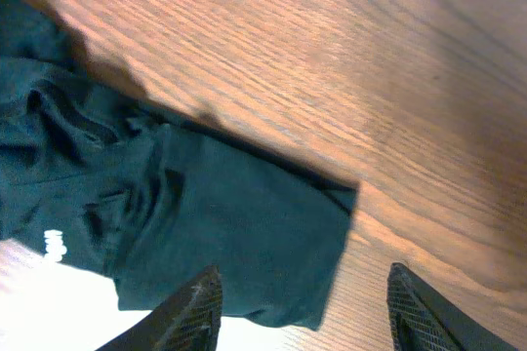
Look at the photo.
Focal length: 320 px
**Approach-axis distance from fingertips to the black fabric near column 154, row 199, please.
[a] 0.092 m [b] 0.330 m [c] 0.049 m [d] 0.175 m**
d

**Does aligning the hand with the black fabric near column 154, row 199 involve moving right?
[a] No [b] Yes**
a

